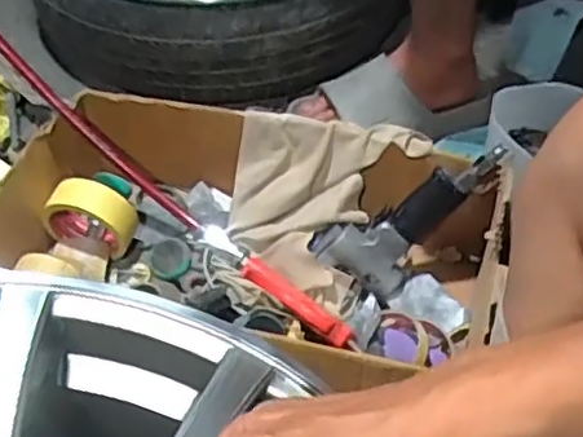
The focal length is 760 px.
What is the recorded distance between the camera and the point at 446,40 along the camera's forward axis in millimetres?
900

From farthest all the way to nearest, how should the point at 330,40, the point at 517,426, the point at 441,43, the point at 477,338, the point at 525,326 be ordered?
the point at 330,40 > the point at 441,43 > the point at 477,338 > the point at 525,326 > the point at 517,426

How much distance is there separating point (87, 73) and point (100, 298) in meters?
0.76

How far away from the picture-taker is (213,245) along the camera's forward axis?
2.665ft

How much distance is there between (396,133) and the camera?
2.585 ft

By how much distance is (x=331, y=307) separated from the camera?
798 millimetres

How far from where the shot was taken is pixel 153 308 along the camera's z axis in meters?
0.41

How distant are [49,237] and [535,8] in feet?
2.23

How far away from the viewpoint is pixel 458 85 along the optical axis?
0.95 m

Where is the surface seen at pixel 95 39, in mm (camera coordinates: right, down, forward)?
(-258, -235, 1002)

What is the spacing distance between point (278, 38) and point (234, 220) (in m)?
0.27

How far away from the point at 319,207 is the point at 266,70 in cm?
27.8

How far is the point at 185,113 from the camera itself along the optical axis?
838 mm

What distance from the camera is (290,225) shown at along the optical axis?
31.64 inches

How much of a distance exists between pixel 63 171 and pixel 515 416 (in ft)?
2.18

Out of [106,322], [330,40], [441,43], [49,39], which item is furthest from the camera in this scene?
[49,39]

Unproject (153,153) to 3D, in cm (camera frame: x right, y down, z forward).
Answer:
(-16.2, -7.6, 89.2)

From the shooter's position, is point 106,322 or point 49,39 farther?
point 49,39

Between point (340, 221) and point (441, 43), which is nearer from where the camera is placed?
point (340, 221)

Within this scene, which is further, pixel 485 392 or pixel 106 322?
pixel 106 322

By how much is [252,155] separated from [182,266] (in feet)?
0.47

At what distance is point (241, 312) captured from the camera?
778mm

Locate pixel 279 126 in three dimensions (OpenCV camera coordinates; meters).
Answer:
(-0.012, -0.098, 0.808)
